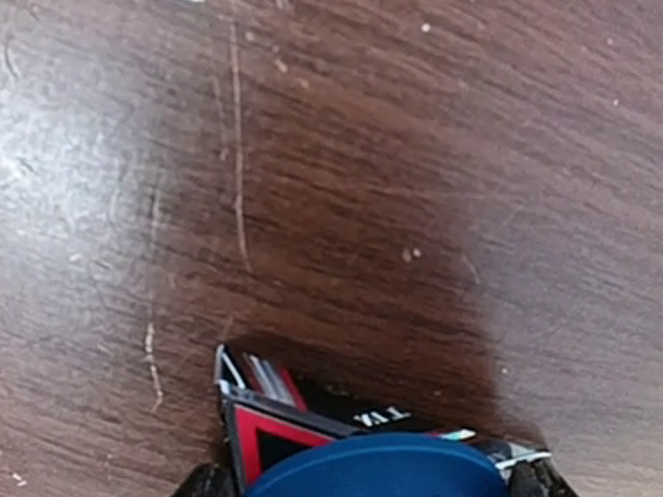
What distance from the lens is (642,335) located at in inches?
3.84

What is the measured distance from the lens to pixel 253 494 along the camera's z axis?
86mm

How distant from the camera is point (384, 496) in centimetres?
8.9

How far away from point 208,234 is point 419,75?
35 millimetres

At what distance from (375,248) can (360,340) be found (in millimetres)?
16

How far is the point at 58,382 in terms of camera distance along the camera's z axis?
90mm

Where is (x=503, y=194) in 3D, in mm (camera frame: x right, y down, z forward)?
(24, -7, 81)

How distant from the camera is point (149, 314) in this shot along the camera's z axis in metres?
0.085

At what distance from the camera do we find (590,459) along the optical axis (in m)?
0.112

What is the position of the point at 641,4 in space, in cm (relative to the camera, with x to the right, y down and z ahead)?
(4.3, -3.3, 7.0)

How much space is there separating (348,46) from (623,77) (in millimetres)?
40

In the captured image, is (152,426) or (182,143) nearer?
(182,143)

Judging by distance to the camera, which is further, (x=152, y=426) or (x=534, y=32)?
(x=152, y=426)

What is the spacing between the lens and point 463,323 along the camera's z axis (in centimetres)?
9.1

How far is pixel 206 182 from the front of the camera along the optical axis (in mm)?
77

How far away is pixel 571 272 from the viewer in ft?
0.292

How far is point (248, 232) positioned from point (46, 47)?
0.037 m

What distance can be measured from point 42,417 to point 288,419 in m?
0.045

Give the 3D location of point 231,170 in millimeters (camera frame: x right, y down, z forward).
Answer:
(-13, -10, 76)

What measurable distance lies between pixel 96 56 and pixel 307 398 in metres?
0.057

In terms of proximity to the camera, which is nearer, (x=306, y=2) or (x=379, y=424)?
(x=306, y=2)
